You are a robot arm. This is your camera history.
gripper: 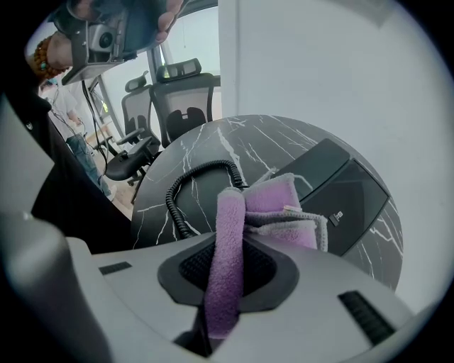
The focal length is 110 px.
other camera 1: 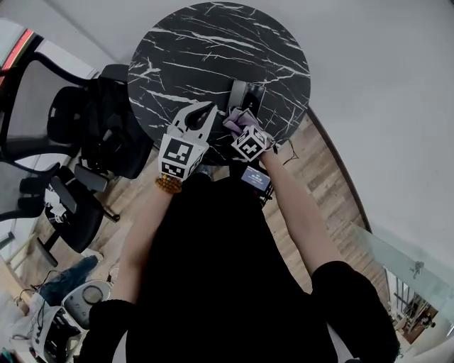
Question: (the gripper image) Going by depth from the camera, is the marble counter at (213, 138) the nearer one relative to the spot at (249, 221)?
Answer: No

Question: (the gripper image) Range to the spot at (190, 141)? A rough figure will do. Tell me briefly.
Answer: About 32 cm.

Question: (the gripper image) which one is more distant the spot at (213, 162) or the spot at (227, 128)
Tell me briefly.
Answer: The farther one is the spot at (227, 128).

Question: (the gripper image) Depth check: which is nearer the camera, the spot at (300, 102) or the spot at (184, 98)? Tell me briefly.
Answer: The spot at (300, 102) is closer.

